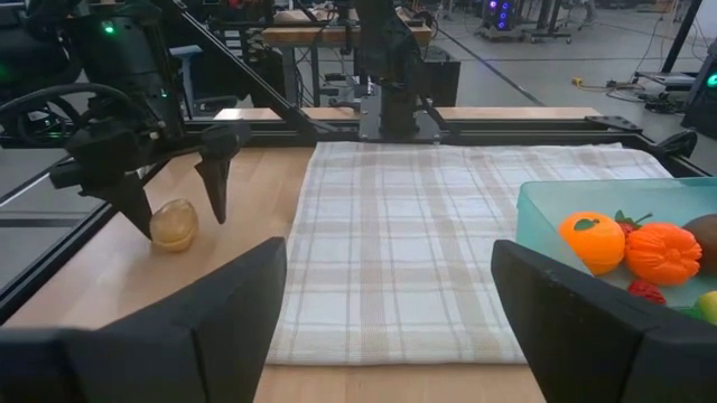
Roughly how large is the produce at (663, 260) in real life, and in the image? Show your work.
True size ~ 5.2 cm
Edge pixels: (663, 223), (663, 284)
Apparent size = 284 - 223 = 61 px
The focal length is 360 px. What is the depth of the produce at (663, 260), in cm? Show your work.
Depth = focal length * true size / apparent size = 360 * 5.2 / 61 = 30.7 cm
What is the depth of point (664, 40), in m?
3.79
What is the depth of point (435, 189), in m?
0.46
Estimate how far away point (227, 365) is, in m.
0.07
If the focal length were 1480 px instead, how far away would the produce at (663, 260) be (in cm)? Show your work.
Depth = focal length * true size / apparent size = 1480 * 5.2 / 61 = 126.2 cm
